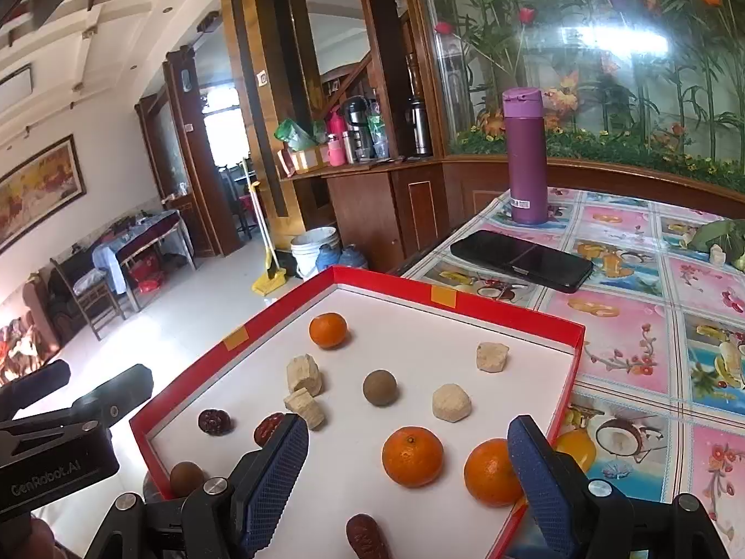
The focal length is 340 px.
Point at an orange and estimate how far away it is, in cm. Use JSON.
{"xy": [411, 452], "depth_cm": 16.1}
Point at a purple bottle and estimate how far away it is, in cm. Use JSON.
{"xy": [523, 108], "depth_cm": 38.7}
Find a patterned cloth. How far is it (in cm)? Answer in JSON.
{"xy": [685, 323], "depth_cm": 24.2}
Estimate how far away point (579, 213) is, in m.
0.502
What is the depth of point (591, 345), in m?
0.250
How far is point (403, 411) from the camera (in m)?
0.218
